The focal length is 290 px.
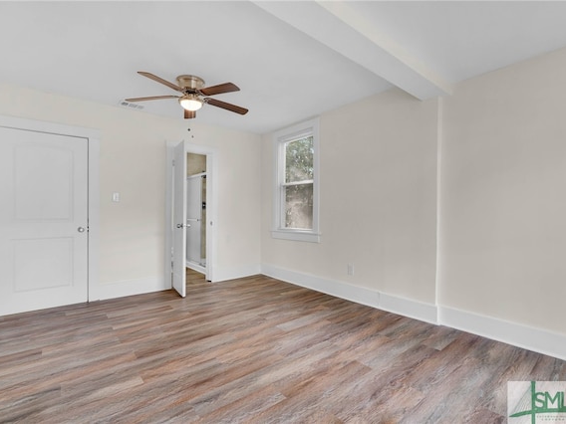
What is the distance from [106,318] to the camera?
3.18m

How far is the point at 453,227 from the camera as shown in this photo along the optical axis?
9.29 ft

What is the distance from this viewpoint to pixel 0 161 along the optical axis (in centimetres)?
324

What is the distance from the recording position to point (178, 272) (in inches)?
160

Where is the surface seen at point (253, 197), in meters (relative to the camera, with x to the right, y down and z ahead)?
(-0.52, -0.26, 5.23)

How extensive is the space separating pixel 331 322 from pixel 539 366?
5.43 ft

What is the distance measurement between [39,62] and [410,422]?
4.05 meters

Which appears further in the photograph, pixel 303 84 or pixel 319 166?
pixel 319 166

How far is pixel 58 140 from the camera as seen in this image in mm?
3542

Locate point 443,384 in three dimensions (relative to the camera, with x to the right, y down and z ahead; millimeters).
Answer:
(1074, 1153, 1928)

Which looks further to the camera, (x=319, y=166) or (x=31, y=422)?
(x=319, y=166)

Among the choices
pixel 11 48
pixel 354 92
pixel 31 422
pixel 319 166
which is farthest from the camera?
pixel 319 166

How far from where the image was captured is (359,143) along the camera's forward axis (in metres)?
3.66

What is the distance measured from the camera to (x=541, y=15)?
1873 millimetres

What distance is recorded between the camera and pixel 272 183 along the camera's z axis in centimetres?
503

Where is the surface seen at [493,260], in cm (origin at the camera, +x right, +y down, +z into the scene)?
(190, 44, 259)

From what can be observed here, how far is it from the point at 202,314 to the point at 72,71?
278cm

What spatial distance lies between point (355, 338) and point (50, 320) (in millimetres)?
3098

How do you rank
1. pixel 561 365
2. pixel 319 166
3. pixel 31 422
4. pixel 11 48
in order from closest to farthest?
pixel 31 422
pixel 561 365
pixel 11 48
pixel 319 166

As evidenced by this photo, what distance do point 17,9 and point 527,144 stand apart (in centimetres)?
395

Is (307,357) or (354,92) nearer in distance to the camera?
(307,357)

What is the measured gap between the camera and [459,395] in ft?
5.94

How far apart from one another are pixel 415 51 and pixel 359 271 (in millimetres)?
2426
